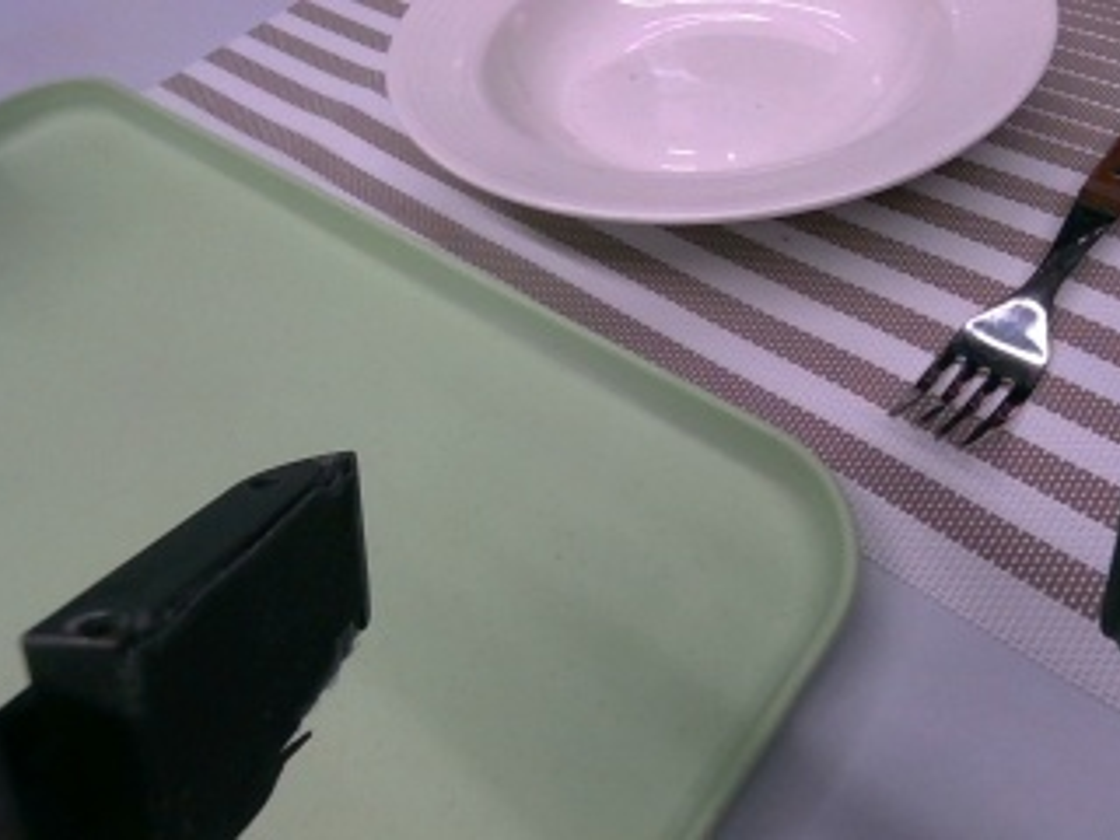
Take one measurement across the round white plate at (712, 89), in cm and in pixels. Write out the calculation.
Real size ≈ 17.3 cm
Edge pixels: (400, 112), (1009, 112)
Size in pixels = 1009 - 400 = 609 px
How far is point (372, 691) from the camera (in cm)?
16.1
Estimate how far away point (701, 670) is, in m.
0.156
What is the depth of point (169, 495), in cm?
19.7
